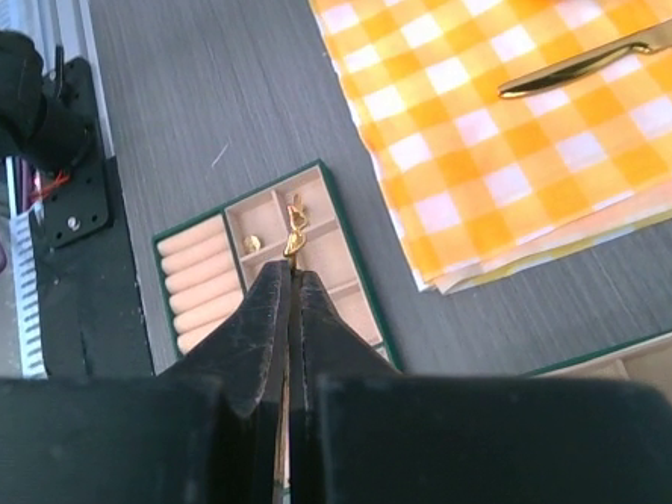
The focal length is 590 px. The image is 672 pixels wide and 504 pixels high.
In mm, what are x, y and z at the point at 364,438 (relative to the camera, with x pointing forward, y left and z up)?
(33, -1, -10)

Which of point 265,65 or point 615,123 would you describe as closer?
point 615,123

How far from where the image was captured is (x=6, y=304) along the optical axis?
532mm

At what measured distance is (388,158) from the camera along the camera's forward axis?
0.438 metres

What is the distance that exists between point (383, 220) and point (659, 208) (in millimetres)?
179

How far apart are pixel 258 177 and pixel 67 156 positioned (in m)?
0.187

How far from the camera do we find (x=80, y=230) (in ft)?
1.700

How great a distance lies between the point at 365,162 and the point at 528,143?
0.120 m

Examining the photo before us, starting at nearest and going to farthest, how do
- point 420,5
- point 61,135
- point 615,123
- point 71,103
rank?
1. point 615,123
2. point 420,5
3. point 61,135
4. point 71,103

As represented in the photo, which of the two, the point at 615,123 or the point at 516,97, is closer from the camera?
the point at 615,123

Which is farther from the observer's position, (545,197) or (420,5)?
(420,5)

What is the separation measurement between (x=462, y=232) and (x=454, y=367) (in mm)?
90

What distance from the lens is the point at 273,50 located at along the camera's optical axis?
20.27 inches

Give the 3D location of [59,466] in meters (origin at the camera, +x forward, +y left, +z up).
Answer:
(0.031, 0.015, -0.011)

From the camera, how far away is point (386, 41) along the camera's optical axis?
0.473 metres

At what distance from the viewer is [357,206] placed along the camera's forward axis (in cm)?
45.1

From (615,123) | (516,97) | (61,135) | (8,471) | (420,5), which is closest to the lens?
(8,471)

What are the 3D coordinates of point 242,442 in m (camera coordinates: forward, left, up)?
(0.046, 0.007, -0.015)

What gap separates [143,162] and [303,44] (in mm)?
180

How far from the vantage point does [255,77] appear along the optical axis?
513 millimetres

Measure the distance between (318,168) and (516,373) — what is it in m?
0.197

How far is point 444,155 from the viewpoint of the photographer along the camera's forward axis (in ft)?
1.403

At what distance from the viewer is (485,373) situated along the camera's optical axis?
15.53 inches
